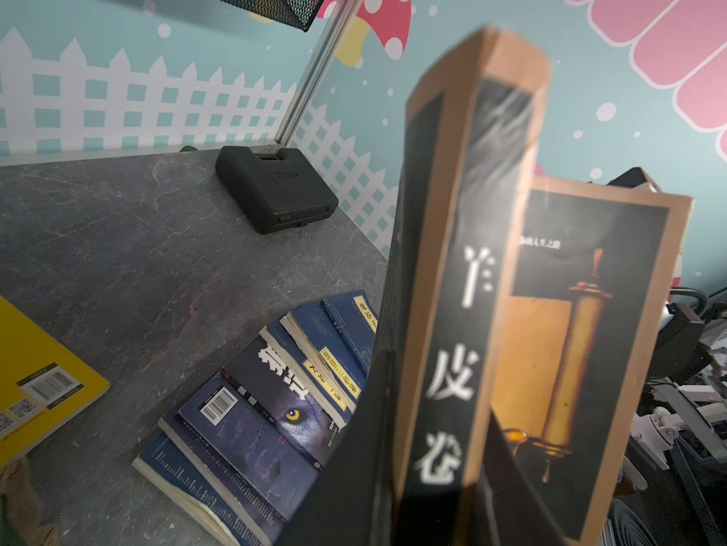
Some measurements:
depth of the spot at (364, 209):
0.85 m
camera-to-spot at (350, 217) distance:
0.88 m
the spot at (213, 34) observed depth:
0.53 m
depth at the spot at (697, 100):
0.55 m
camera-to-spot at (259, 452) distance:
0.34 m
